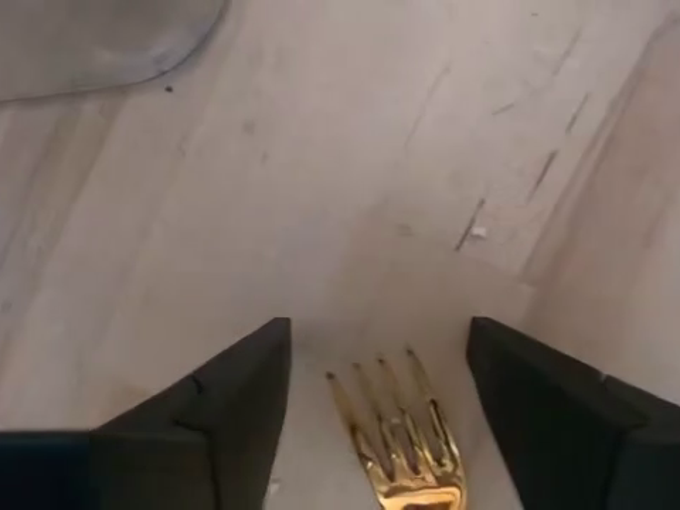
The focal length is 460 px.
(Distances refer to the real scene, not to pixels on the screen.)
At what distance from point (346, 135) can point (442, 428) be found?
0.068 metres

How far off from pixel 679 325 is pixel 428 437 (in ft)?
0.193

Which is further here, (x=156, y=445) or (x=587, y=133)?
(x=587, y=133)

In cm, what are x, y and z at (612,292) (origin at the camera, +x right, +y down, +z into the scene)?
(5.9, 0.8, 9.8)

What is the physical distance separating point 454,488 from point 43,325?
4.04 inches

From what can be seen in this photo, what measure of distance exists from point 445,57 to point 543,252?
0.047 metres

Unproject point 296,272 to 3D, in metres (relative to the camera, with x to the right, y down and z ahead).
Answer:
(-0.010, 0.004, 0.103)

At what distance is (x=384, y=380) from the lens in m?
0.102

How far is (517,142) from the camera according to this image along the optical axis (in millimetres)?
98

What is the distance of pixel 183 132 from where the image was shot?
0.105 m

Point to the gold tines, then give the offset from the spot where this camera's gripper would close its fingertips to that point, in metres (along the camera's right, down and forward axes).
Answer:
(405, 431), offset (0.004, 0.019, -0.008)

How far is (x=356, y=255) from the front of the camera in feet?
0.333

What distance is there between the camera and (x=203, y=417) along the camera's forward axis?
0.062 m

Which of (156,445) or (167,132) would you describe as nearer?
(156,445)

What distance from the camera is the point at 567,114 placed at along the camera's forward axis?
97mm

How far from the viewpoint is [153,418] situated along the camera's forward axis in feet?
0.201

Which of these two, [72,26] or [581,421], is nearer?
[581,421]

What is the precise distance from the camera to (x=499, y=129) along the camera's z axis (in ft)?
0.324
